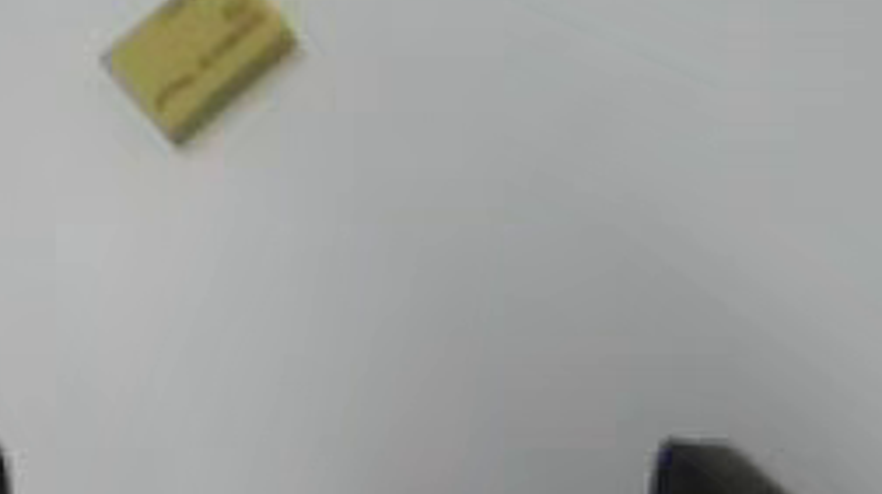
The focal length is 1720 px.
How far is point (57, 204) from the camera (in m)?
0.33
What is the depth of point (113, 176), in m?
0.33
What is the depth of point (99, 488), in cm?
31.3
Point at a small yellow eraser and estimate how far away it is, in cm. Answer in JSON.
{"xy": [215, 36], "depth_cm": 32.6}
